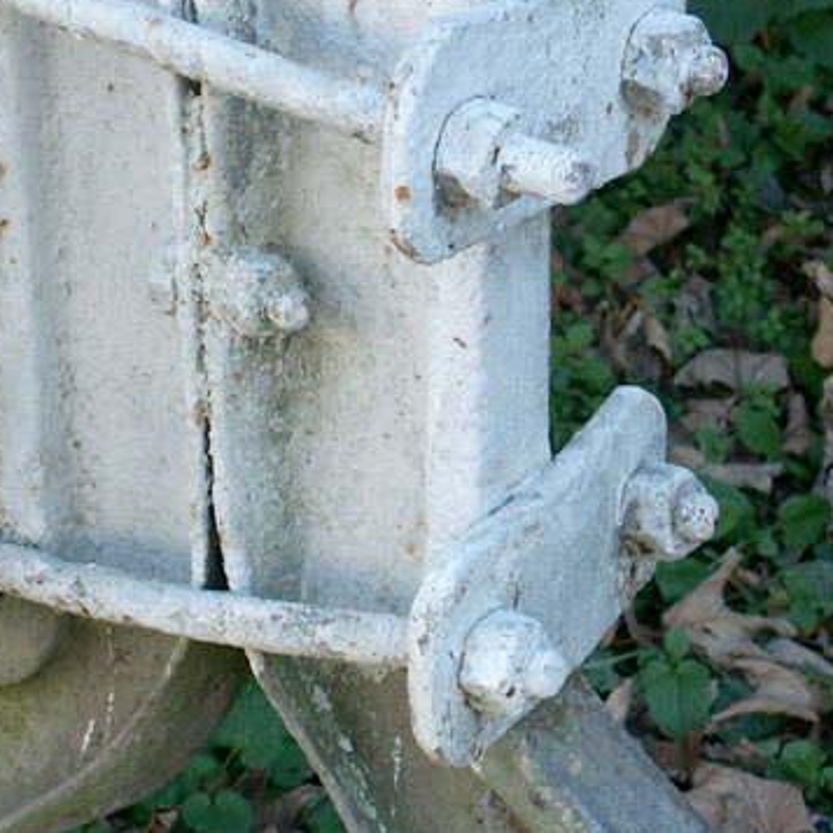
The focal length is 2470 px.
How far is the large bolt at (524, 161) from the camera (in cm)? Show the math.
Edges: (449, 115), (577, 202)
Actual span ≈ 8.8 cm
Apparent span = √((577 − 449)² + (202 − 115)²) = 155 px
Distance from the camera = focal length × actual span ÷ apparent span = 2470 × 8.8 ÷ 155 = 140.2 cm
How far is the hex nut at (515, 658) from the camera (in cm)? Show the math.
Edges: (479, 621), (540, 704)
Actual span ≈ 6.5 cm
Apparent span = √((540 − 479)² + (704 − 621)²) = 103 px
Distance from the camera = focal length × actual span ÷ apparent span = 2470 × 6.5 ÷ 103 = 155.9 cm
